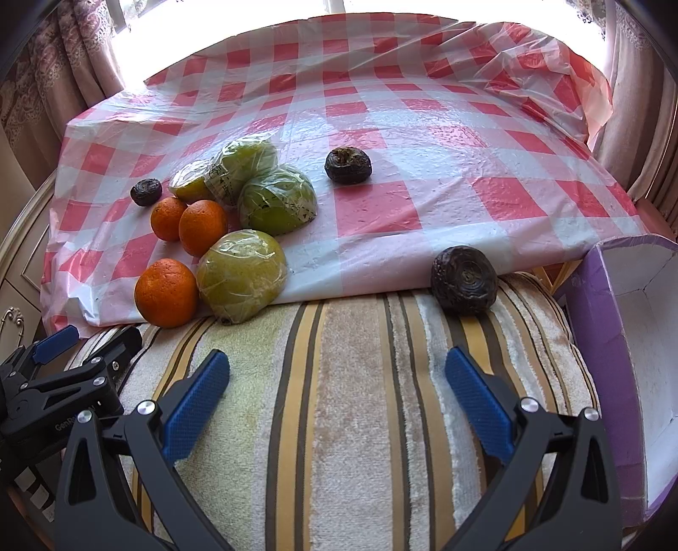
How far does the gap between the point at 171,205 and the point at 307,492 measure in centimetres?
21.7

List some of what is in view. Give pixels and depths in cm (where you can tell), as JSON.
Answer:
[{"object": "purple box", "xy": [601, 340]}, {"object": "striped towel", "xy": [352, 423], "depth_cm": 8.4}]

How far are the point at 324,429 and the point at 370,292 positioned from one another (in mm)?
83

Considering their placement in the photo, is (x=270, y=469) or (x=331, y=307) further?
(x=331, y=307)

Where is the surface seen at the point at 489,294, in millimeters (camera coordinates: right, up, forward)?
(80, -8, 121)

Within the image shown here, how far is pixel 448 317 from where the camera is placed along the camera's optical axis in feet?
0.414

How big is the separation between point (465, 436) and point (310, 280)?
114 mm

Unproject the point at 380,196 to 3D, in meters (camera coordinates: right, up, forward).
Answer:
(0.032, 0.062, 0.188)

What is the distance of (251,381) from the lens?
0.333ft

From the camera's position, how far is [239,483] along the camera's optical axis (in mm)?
67

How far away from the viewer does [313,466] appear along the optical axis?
72 millimetres

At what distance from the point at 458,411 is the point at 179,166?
39.8 cm

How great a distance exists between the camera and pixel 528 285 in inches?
5.77

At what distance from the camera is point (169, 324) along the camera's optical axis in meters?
0.132

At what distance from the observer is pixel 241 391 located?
0.097 meters

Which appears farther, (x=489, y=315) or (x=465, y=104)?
(x=465, y=104)

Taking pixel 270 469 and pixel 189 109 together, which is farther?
pixel 189 109

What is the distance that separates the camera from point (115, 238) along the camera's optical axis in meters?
0.228
